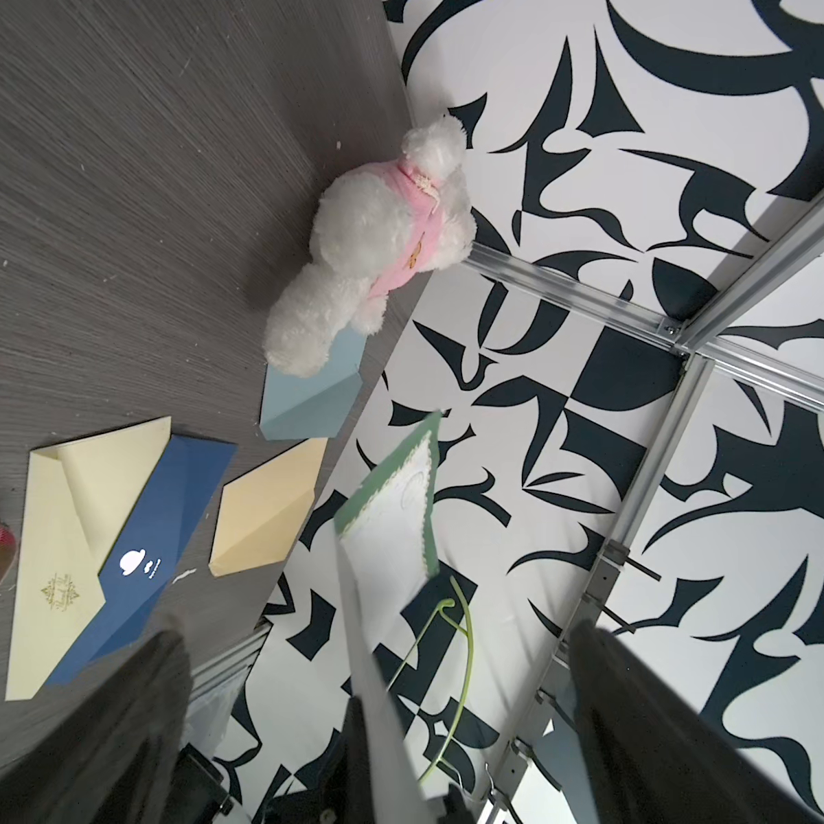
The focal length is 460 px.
Is a rightward move in the image the correct choice for getting from the envelope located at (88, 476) to the white plush toy? yes
After releasing the white plush toy, which way in the camera image should the wrist move to get to the envelope, right or left? left
If the photo is cropped starting at the lower edge, would the white plush toy be removed before the envelope? no
